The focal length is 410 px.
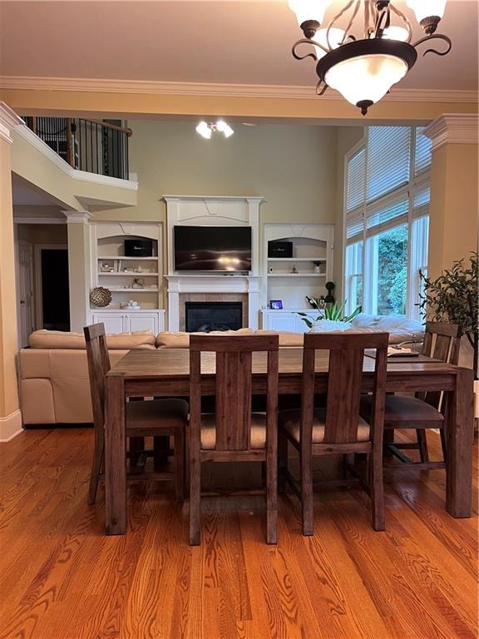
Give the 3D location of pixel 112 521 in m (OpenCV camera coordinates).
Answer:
(-0.64, 1.02, 2.07)

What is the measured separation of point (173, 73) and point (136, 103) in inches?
15.6

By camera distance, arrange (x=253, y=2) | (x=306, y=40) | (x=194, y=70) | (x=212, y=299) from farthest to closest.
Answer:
(x=212, y=299) → (x=194, y=70) → (x=253, y=2) → (x=306, y=40)

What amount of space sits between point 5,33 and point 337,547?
3698 millimetres

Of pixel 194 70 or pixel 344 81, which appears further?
pixel 194 70

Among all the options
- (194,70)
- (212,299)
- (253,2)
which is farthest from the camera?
(212,299)

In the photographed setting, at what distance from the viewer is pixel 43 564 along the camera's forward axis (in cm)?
186

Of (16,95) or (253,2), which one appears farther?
(16,95)

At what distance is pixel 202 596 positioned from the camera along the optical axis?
1.66 m

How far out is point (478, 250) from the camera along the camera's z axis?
3.60 meters

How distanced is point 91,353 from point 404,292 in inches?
174

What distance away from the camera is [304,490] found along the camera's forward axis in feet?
6.81

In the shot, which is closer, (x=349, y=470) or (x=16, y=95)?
(x=349, y=470)

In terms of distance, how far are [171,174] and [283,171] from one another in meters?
2.16

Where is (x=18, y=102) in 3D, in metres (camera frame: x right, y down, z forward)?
(-1.79, -1.75, 3.32)

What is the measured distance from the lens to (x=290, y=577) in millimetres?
1771

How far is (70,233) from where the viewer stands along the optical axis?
285 inches

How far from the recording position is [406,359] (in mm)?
2574

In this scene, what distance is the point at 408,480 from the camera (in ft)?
8.86

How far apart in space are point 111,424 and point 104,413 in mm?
156

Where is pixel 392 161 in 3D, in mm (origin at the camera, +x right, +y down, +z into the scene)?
(2106, -2175, 5668)

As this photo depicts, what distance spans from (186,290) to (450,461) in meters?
6.14

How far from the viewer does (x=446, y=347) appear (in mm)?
2688
